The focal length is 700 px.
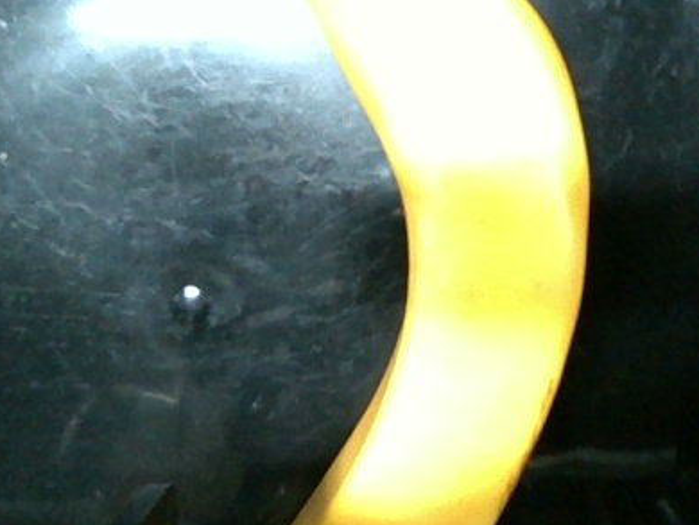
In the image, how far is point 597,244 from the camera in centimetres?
15.7

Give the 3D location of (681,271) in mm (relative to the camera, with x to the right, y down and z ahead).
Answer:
(78, 2, 156)

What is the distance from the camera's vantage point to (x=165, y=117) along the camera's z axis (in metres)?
0.16

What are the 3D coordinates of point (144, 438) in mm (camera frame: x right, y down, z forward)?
(-50, 43, 181)

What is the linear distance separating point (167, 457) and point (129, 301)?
41mm

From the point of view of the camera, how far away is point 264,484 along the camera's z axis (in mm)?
180

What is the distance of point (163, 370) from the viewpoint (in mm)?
176

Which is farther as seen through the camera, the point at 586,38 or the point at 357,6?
the point at 586,38

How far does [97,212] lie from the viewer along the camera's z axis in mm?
169

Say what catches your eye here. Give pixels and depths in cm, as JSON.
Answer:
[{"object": "banana", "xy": [479, 248], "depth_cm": 12.4}]

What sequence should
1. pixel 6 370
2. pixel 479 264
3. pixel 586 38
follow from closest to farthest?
1. pixel 479 264
2. pixel 586 38
3. pixel 6 370

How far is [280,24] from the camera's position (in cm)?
15.4

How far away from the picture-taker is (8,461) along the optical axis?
0.610ft

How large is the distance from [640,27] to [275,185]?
90 millimetres

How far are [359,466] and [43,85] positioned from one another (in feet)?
0.36

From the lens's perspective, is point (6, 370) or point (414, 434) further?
point (6, 370)

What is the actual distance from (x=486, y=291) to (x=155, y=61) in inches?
3.59

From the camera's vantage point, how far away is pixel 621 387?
0.536 ft
